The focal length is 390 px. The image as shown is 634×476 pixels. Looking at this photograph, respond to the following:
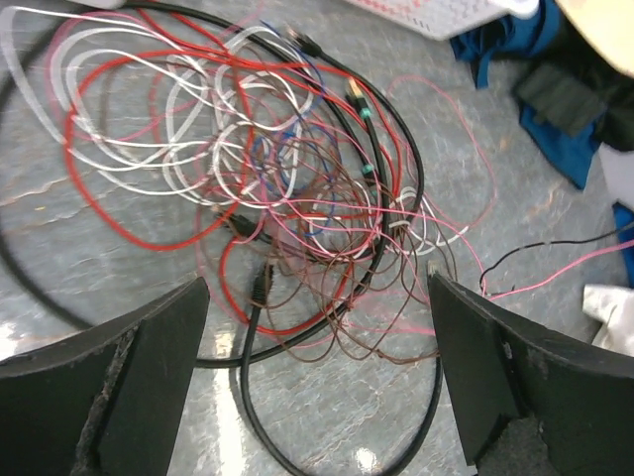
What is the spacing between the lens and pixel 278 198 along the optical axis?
32.4 centimetres

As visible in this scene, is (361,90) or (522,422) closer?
(522,422)

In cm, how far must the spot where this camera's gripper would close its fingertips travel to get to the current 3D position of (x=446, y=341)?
5.0

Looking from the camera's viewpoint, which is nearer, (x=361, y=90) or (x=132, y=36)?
(x=132, y=36)

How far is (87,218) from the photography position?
259 mm

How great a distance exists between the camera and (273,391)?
0.980 ft

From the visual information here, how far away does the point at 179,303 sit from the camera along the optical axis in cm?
12.0

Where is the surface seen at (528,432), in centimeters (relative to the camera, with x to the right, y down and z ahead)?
(4.3, 4.0, 7.9)

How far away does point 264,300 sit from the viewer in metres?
0.301

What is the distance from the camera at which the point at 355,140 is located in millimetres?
376

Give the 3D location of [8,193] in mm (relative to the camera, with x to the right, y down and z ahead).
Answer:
(-197, -28, 240)

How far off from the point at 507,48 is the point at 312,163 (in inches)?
12.77

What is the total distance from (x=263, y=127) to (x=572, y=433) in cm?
30.4

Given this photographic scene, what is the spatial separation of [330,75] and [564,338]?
35.3 cm

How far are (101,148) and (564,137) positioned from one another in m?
0.570

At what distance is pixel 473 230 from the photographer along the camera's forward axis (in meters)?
0.450

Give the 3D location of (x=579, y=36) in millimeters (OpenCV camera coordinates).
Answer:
(342, -271, 512)

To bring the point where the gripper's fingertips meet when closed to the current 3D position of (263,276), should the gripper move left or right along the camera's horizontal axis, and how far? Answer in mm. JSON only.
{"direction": "left", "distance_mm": 45}

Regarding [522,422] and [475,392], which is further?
[475,392]

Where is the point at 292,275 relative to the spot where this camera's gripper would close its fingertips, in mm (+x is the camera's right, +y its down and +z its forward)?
(-23, 11, 173)

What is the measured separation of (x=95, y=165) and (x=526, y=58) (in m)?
0.565

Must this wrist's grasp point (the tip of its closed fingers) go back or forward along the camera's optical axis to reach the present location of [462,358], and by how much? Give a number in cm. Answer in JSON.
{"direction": "back", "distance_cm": 3.4}

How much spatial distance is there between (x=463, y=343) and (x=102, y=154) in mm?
266

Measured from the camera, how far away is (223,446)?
0.897 feet

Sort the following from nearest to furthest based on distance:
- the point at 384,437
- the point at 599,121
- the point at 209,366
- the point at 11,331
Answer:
the point at 11,331 < the point at 209,366 < the point at 384,437 < the point at 599,121

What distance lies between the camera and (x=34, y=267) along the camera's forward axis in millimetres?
239

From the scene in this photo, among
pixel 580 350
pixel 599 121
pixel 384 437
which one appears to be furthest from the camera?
pixel 599 121
